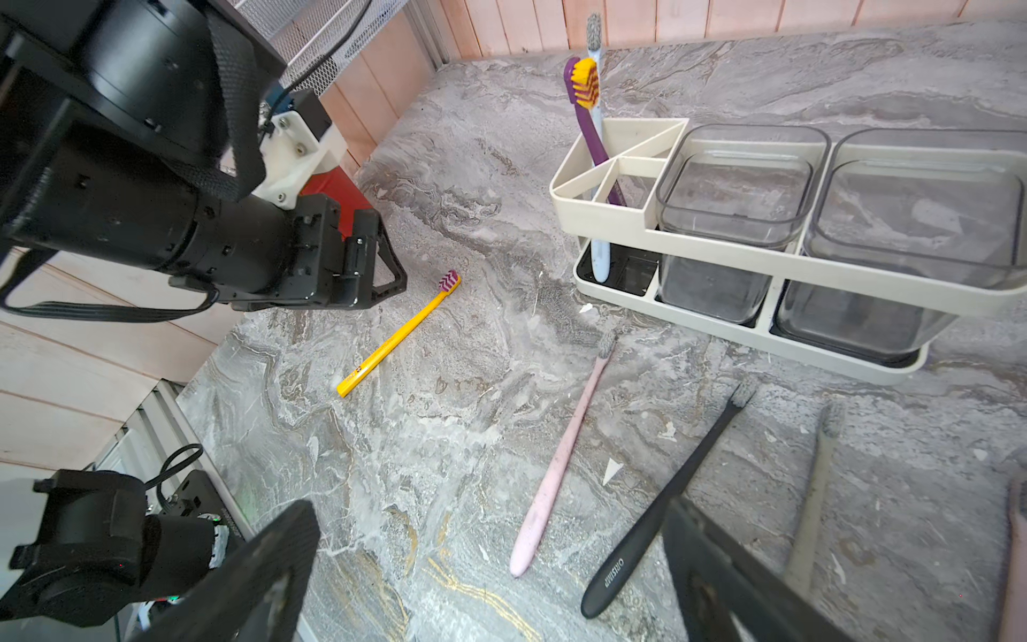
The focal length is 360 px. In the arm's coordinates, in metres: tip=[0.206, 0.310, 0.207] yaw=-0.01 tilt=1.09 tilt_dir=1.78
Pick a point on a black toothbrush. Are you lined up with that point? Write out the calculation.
Black toothbrush: pixel (615, 571)
Spot straight below the gripper: (605, 554)
Offset right in the picture ≈ 0.006 m
Offset up in the picture ≈ -0.009 m
Picture right, in the arm's axes = (cos(yaw), sin(yaw)) = (cos(-0.01), sin(-0.01)) = (1.000, -0.010)
Picture up, in the arm's axes = (-sin(yaw), cos(yaw)) = (0.010, 1.000)
Move = offset right * picture right + offset up * picture up = 0.006 * (1.000, -0.010) + (-0.009) * (0.010, 1.000) = (0.006, -0.009) m
Target = tip + move = (0.206, 0.310) + (0.006, -0.009) = (0.212, 0.301) m
Length of the move = sqrt(0.006^2 + (-0.009)^2) = 0.011 m
Lined up (within 0.02 m)? 0.011 < 0.02, so yes
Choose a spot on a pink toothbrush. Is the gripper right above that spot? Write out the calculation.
Pink toothbrush: pixel (536, 518)
Spot straight below the gripper: (605, 554)
Offset right in the picture ≈ -0.044 m
Offset up in the picture ≈ 0.022 m
Picture right, in the arm's axes = (cos(yaw), sin(yaw)) = (cos(-0.01), sin(-0.01)) = (1.000, -0.010)
Picture up, in the arm's axes = (-sin(yaw), cos(yaw)) = (0.010, 1.000)
Move = offset right * picture right + offset up * picture up = -0.044 * (1.000, -0.010) + 0.022 * (0.010, 1.000) = (-0.044, 0.022) m
Target = tip + move = (0.206, 0.310) + (-0.044, 0.022) = (0.162, 0.332) m
Length of the move = sqrt((-0.044)^2 + 0.022^2) = 0.049 m
Lined up (within 0.02 m)? 0.049 >= 0.02, so no
